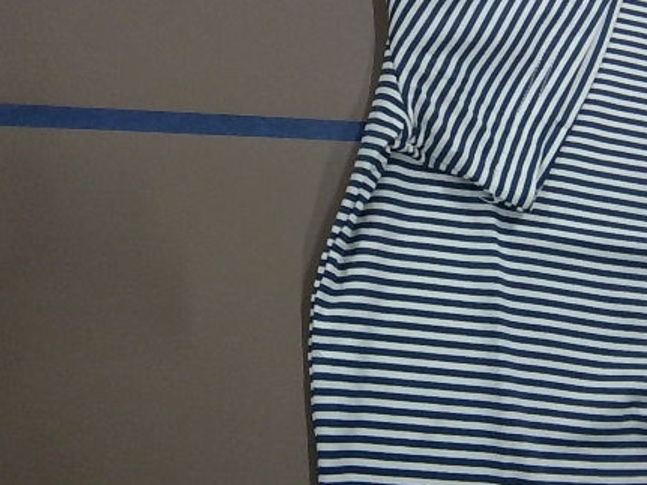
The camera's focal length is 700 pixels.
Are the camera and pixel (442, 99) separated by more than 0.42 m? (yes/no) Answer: no
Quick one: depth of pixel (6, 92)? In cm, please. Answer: 30.1 cm
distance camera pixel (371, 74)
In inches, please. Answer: 13.1 in
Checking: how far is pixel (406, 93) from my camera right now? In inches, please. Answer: 12.8 in
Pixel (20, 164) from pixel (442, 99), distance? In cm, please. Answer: 19.0 cm
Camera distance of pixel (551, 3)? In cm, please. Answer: 35.2 cm
